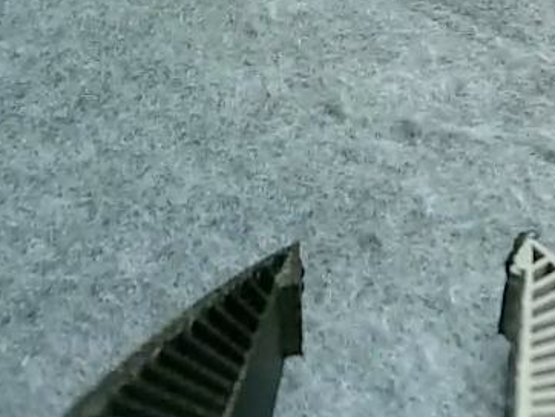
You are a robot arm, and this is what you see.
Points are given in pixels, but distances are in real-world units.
* **distance from pixel x=45, y=342 to pixel x=515, y=6:** 163 millimetres
* **distance from pixel x=9, y=131 to pixel x=43, y=364:** 73 millimetres
* **distance from pixel x=259, y=353 to pixel x=304, y=377:** 63 millimetres
* **distance to pixel x=43, y=364 minus distance to pixel x=259, y=353:** 72 millimetres
* **depth reading for pixel x=9, y=131:** 213 millimetres
* **estimated depth of pixel x=45, y=342:** 185 millimetres
